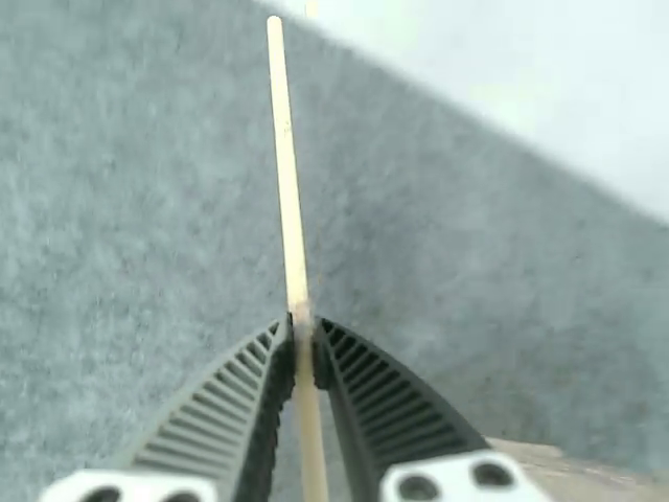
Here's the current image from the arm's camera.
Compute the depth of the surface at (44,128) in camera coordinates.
Around 24.6 centimeters.

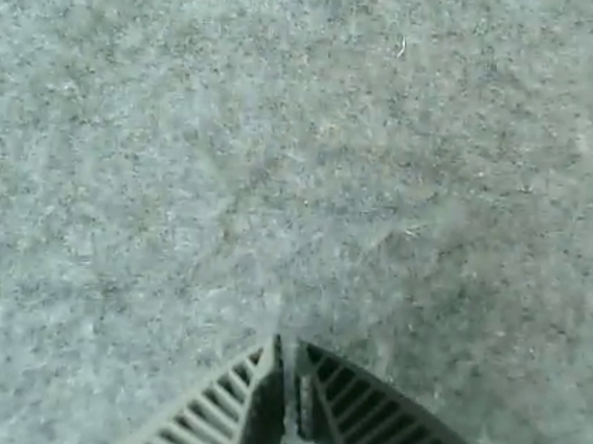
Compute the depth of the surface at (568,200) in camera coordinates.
Around 19.2 centimeters.

